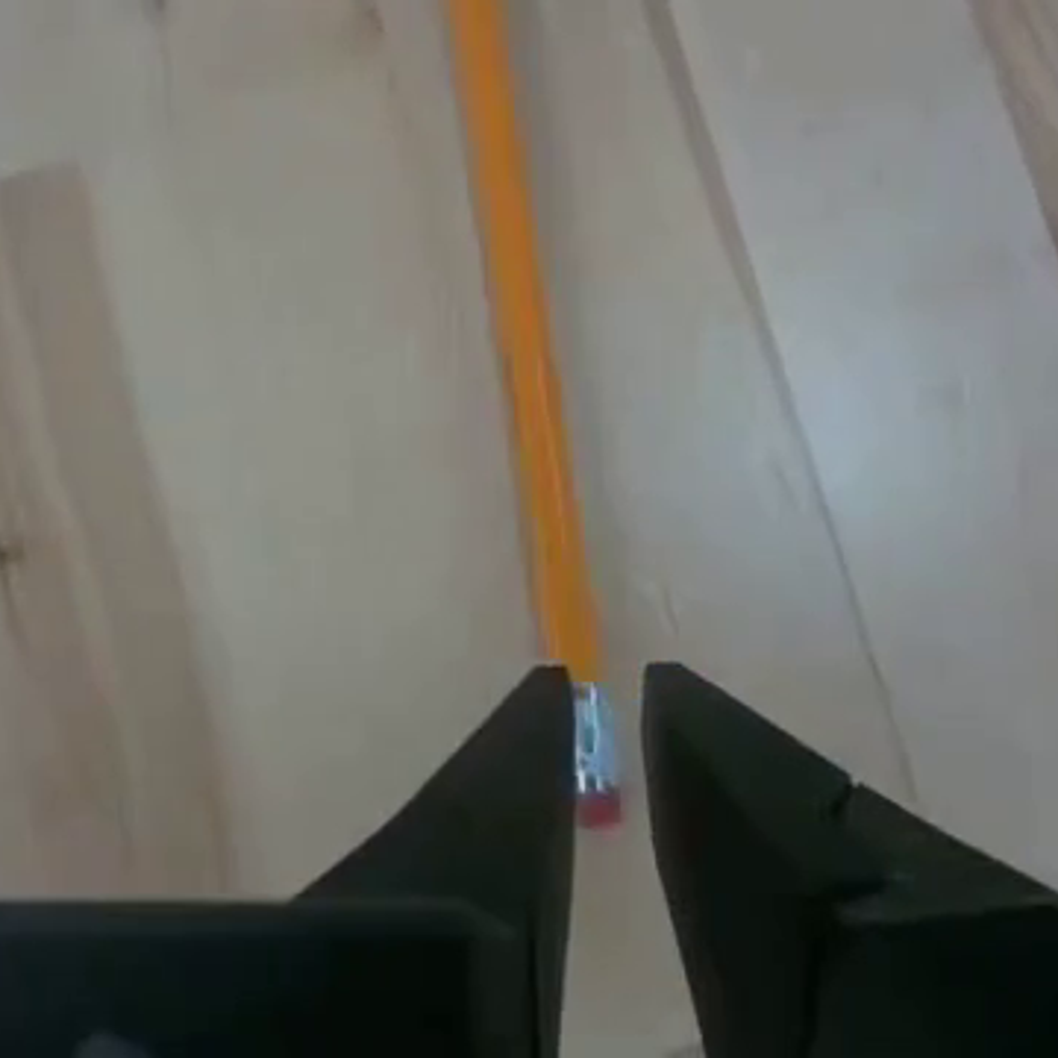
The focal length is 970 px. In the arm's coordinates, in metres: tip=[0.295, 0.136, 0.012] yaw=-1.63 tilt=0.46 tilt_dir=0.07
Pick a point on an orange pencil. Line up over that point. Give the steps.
Orange pencil: at (568, 574)
Where the gripper would land: (604, 686)
Error right in the picture: about -0.006 m
Error up in the picture: about 0.016 m
Picture right, in the arm's axes = (cos(yaw), sin(yaw)) = (cos(-1.63), sin(-1.63)) = (-0.059, -0.998)
Picture up, in the arm's axes = (-sin(yaw), cos(yaw)) = (0.998, -0.059)
Move = error right * picture right + error up * picture up = -0.006 * (-0.059, -0.998) + 0.016 * (0.998, -0.059) = (0.016, 0.005) m
Goal = tip + move = (0.295, 0.136) + (0.016, 0.005) = (0.311, 0.141) m
Distance to move = sqrt(0.016^2 + 0.005^2) = 0.017 m
Lined up before moving (within 0.02 m)? 0.017 < 0.02, so yes
